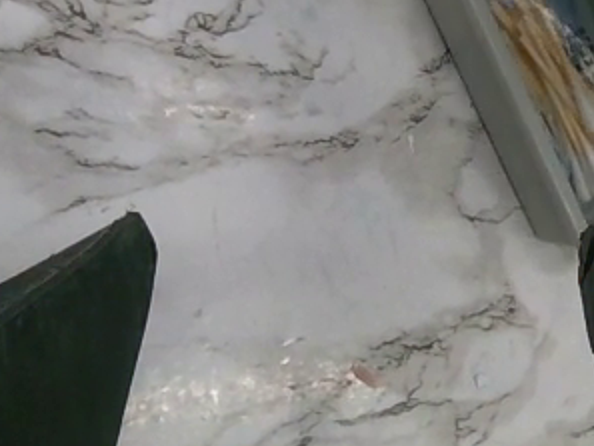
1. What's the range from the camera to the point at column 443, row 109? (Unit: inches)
Approximately 11.2 inches.
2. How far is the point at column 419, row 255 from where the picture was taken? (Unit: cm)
Its depth is about 28.2 centimetres.
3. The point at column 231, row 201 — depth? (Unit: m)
0.250 metres or so.
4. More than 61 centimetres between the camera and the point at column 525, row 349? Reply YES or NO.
NO
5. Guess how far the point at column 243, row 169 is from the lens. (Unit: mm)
Maybe 251 millimetres.
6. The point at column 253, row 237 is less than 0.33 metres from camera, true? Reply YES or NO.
YES
